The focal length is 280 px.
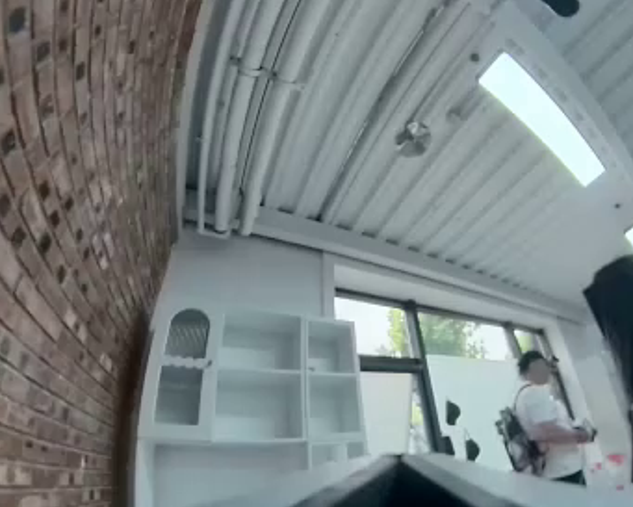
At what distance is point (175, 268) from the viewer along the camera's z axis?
5.863ft

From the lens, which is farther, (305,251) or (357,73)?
(305,251)

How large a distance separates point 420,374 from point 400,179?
5.187 ft

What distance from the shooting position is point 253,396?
1.319 meters

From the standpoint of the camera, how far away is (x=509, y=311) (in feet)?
9.093

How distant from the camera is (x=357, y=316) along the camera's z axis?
7.763 feet

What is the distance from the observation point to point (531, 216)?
2.060 meters

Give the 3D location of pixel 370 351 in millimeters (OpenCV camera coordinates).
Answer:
(428, 808, 2178)

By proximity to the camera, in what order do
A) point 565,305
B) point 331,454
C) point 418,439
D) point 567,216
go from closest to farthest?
point 331,454 < point 418,439 < point 567,216 < point 565,305

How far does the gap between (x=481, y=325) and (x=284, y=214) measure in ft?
8.148

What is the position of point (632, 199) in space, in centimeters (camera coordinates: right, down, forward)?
(289.7, -73.2, 165.9)

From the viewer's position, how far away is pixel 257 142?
54.27 inches

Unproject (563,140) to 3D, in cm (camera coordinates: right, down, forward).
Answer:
(131.7, -73.0, 118.7)

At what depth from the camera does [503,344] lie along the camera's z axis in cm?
273.0

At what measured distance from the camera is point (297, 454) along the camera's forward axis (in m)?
1.214

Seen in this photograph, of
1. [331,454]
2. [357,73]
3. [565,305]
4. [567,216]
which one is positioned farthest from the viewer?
[565,305]

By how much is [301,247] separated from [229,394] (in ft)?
4.051

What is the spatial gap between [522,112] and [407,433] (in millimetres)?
2308

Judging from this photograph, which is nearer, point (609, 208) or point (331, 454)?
point (331, 454)

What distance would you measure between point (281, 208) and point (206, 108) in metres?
1.020

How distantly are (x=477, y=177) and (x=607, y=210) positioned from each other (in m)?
1.584

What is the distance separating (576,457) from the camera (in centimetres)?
84.4

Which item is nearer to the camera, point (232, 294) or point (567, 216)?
point (232, 294)
